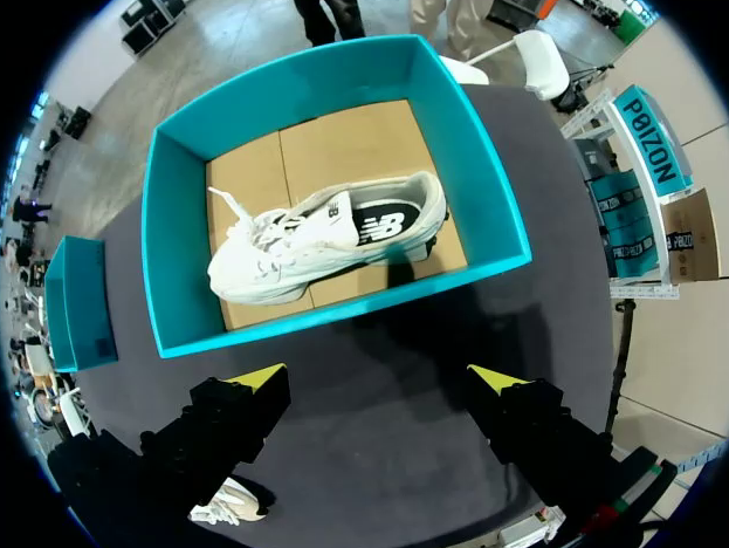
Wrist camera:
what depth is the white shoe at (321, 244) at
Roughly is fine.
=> 20 cm.
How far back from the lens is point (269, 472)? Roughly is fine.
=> 31 cm.
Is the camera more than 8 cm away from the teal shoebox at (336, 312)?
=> Yes.
